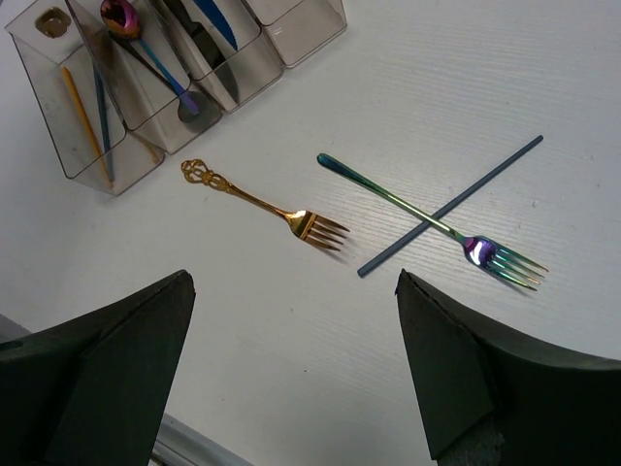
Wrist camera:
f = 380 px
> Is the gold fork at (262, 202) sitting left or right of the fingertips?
The lateral correction needed for the gold fork at (262, 202) is to the left.
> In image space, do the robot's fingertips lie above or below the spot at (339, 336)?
The robot's fingertips appear above the spot at (339, 336) in the picture.
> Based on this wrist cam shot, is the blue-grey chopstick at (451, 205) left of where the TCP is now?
No
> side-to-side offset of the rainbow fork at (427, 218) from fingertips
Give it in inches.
The off-center distance of the rainbow fork at (427, 218) from the gripper centerline is 4.1 inches to the right.
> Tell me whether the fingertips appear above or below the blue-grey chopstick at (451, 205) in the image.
In the image, the fingertips are below the blue-grey chopstick at (451, 205).
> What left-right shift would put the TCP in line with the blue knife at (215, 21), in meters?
The sideways correction needed to align the end effector with the blue knife at (215, 21) is 0.103 meters to the left.
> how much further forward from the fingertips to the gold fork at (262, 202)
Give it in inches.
Looking down the gripper's axis, the fingertips are behind the gold fork at (262, 202) by 6.9 inches.
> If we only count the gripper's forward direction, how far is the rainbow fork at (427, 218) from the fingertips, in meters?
In the pointing direction, the distance still to close between the jaws and the rainbow fork at (427, 218) is 0.133 meters.
